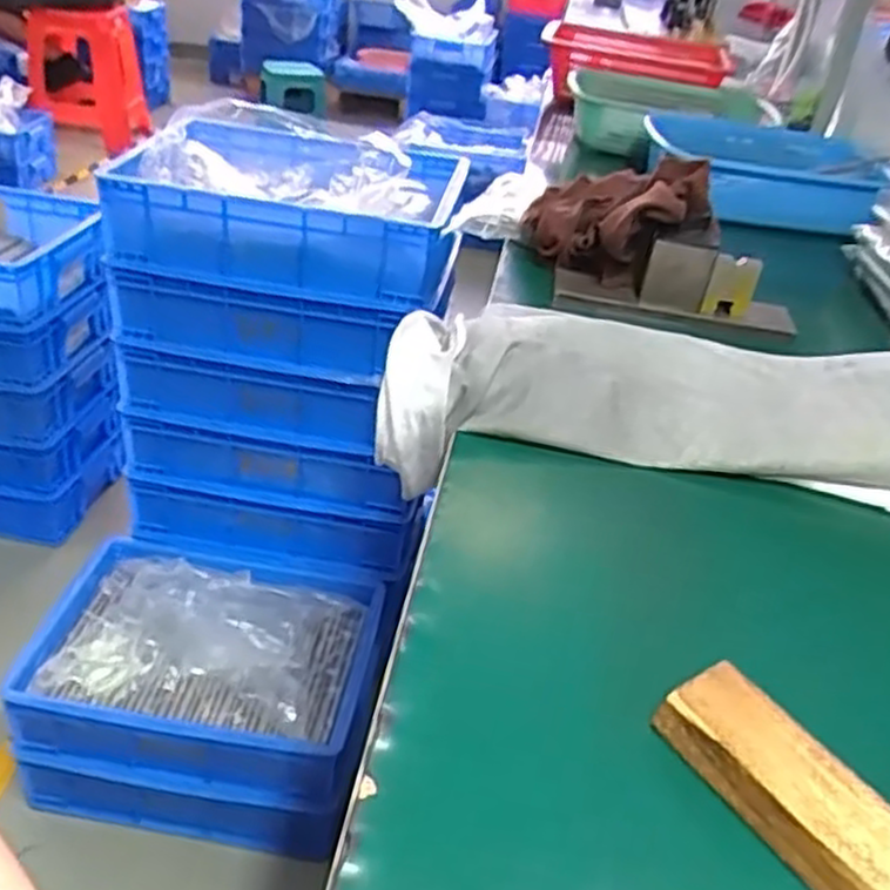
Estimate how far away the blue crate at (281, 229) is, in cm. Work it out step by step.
Edges: (98, 182), (459, 238)
True size ≈ 45.5 cm
Size in pixels = √((459 - 98)² + (238 - 182)²) = 365 px
Focal length ≈ 900 px
Distance from the camera = focal length × true size / size in pixels = 900 × 45.5 / 365 = 112.2 cm
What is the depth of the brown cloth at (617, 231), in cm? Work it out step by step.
Edges: (522, 237), (708, 194)
True size ≈ 16.9 cm
Size in pixels = √((708 - 522)² + (237 - 194)²) = 191 px
Distance from the camera = focal length × true size / size in pixels = 900 × 16.9 / 191 = 79.6 cm
